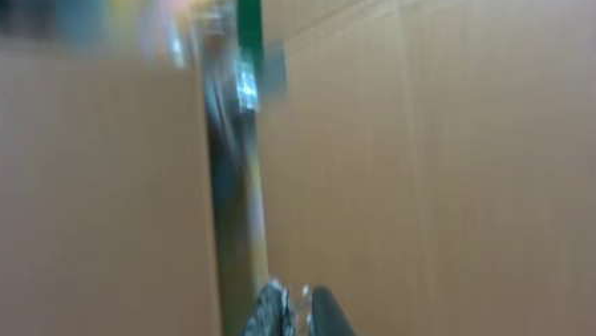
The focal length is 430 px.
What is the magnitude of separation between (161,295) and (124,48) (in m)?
0.236

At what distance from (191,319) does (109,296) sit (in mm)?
84

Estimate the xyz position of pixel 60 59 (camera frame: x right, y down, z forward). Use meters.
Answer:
(-0.204, -0.094, 0.368)

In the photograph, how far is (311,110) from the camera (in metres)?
0.432

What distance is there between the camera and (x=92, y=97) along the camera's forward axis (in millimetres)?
382

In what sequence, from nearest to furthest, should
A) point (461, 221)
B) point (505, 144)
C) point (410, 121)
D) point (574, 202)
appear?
point (574, 202) < point (505, 144) < point (461, 221) < point (410, 121)

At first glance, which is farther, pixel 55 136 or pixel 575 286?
pixel 55 136

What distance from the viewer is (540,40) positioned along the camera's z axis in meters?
0.276

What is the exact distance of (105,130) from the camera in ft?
1.270

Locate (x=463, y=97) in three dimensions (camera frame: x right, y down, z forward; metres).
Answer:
(0.124, -0.052, 0.316)

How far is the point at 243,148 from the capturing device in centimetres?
48.3

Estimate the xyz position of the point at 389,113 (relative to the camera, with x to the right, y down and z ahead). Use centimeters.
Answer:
(7.8, -4.7, 36.4)

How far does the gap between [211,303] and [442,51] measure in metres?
0.324

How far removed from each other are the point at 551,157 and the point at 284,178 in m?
0.259

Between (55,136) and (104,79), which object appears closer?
(55,136)

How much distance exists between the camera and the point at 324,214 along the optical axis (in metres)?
0.421

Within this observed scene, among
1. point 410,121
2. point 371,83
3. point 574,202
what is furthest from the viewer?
point 371,83

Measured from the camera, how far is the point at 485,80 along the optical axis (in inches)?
11.96

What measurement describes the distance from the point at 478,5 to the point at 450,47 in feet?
0.113

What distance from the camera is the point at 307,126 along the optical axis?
0.436 metres

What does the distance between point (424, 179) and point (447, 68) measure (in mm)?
88

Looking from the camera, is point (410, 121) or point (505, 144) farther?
point (410, 121)

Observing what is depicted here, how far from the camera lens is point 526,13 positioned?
28.3 centimetres
